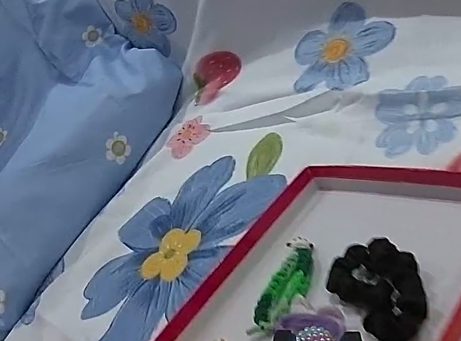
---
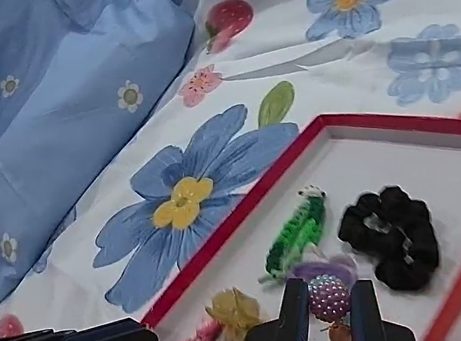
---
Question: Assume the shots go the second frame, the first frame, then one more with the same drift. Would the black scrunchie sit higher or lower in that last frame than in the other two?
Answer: lower

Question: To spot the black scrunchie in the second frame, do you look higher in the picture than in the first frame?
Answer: yes

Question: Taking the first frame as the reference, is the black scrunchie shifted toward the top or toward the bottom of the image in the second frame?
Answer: toward the top

